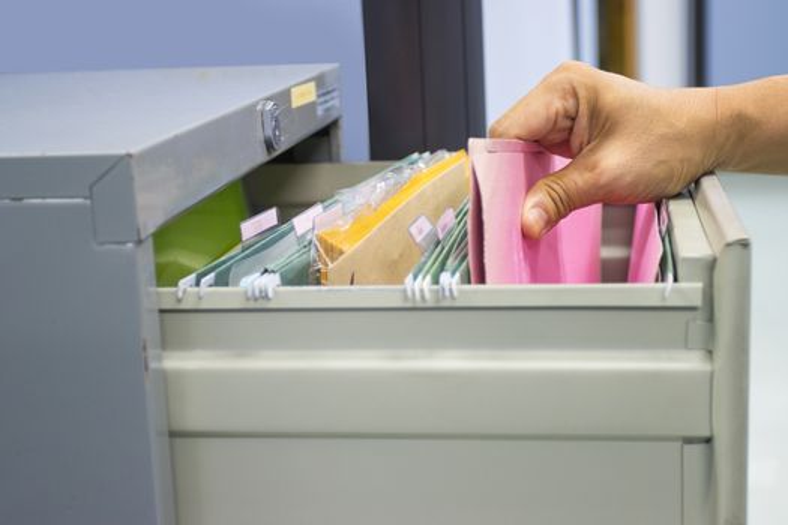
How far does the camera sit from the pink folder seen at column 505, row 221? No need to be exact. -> Around 129 centimetres.
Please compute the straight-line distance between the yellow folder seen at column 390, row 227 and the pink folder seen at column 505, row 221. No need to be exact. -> I'd say 10 centimetres.
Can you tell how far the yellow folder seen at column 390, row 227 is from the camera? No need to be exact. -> Somewhere near 134 centimetres.
